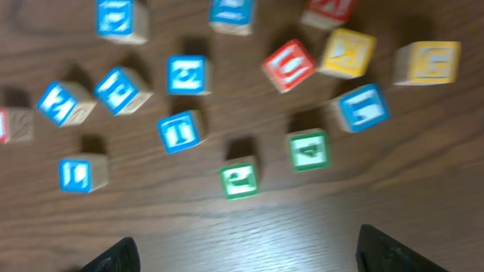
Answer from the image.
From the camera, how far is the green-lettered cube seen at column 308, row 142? Around 229 millimetres
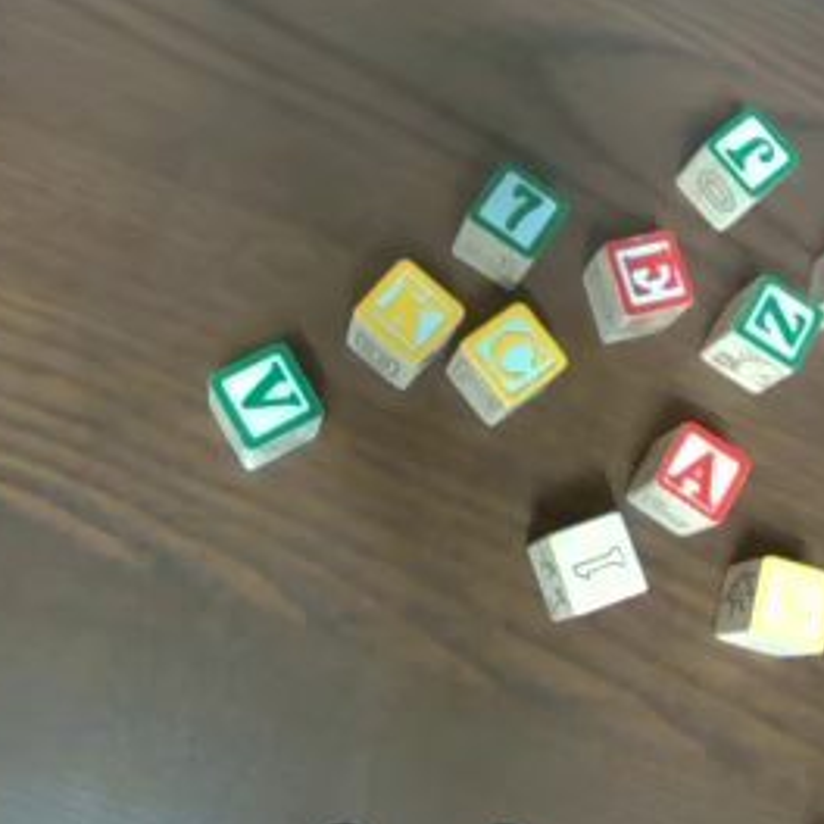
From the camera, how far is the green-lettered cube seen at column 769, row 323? Around 388 millimetres
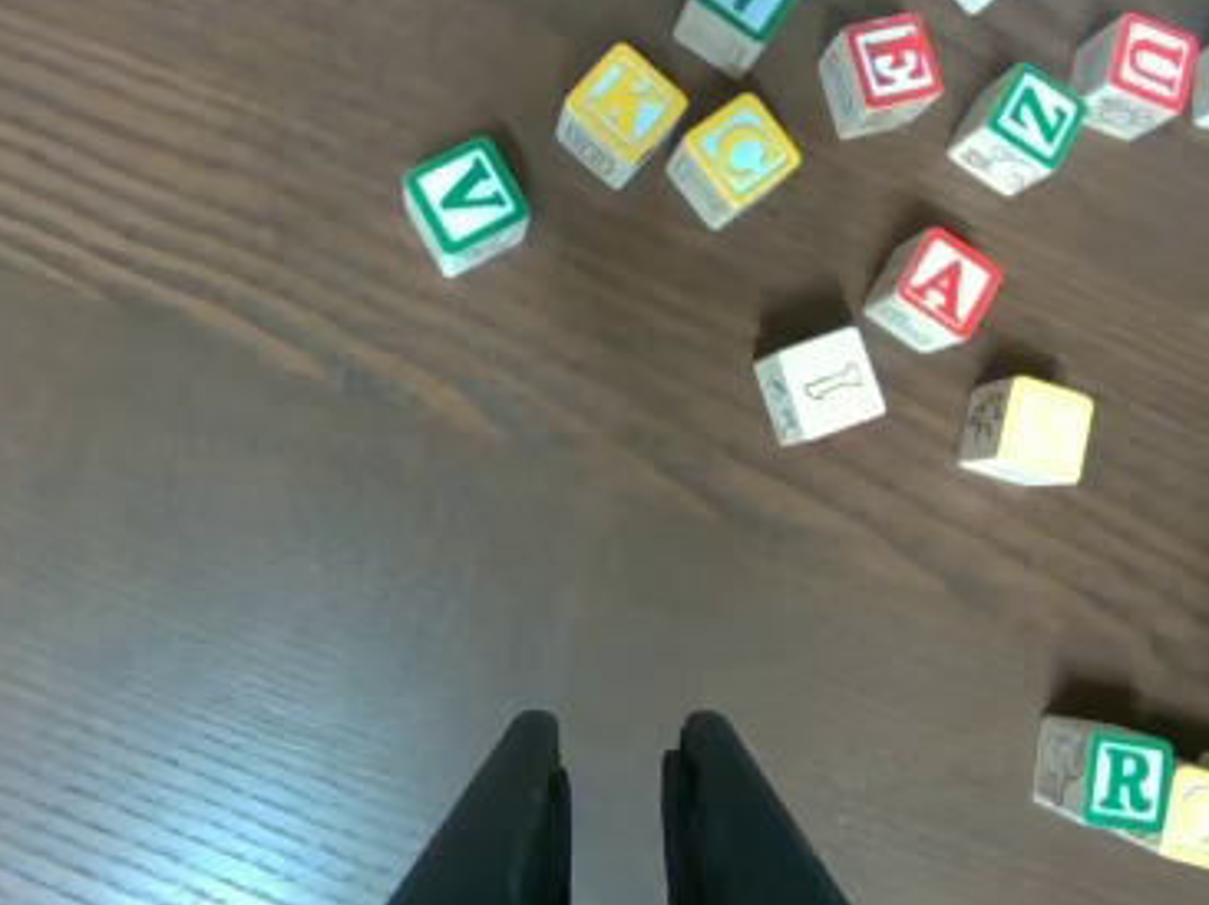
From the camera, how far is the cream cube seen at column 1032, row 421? Around 355 millimetres
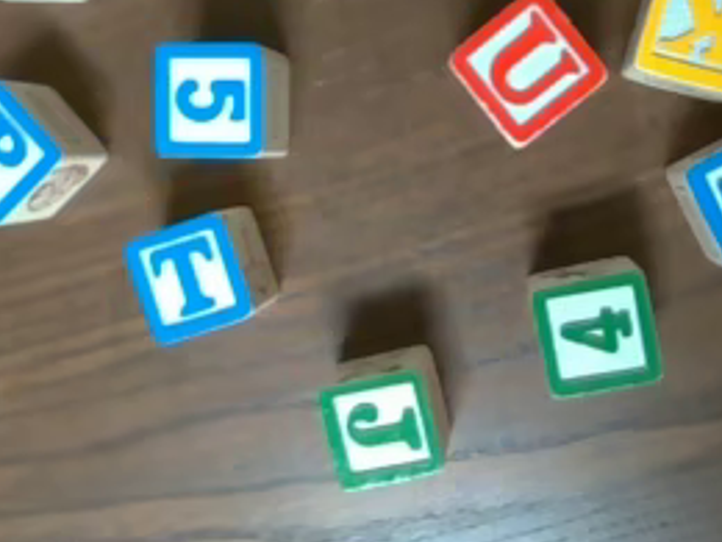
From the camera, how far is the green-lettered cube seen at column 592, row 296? Around 235 millimetres
